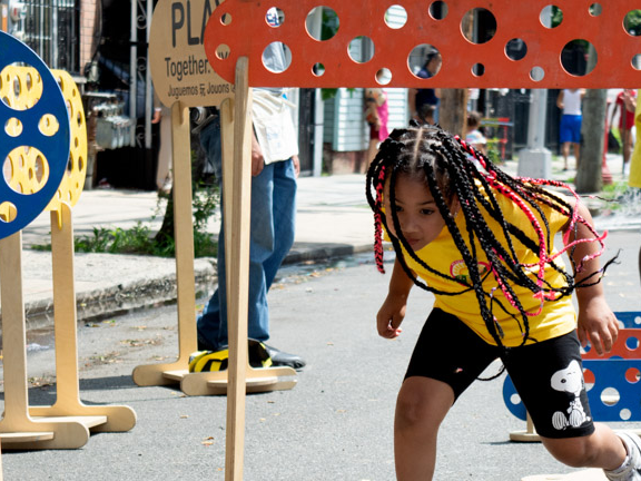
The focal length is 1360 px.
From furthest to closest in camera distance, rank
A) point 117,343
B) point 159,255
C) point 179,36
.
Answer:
point 159,255 → point 117,343 → point 179,36

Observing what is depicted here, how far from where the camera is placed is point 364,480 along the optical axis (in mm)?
5138

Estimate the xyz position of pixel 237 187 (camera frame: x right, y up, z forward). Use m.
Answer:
(-0.22, 0.14, 3.67)

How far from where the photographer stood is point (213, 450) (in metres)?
5.64

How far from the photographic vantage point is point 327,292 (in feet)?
34.8

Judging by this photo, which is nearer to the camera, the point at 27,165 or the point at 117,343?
the point at 27,165

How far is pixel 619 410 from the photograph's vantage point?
210 inches

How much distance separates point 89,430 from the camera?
19.0ft

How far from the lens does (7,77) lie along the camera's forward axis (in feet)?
18.0

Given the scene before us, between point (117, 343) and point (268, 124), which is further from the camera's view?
point (117, 343)

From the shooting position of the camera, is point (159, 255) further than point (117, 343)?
Yes

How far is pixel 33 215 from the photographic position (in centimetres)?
397

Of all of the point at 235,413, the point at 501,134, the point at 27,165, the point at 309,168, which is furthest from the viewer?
the point at 501,134

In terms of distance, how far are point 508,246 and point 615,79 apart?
53cm

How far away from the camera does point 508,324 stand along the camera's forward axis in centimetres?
376

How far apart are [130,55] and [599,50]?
1645 cm

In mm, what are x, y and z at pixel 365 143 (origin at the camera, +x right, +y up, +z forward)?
(856, 1845, 25747)

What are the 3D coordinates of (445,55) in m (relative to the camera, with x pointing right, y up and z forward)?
(0.34, 0.50, 3.69)

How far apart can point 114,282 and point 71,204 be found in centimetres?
380

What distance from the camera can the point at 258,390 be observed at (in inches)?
269

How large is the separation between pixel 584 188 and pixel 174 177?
47.4ft

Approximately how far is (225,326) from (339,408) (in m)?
0.86

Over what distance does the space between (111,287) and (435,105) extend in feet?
54.9
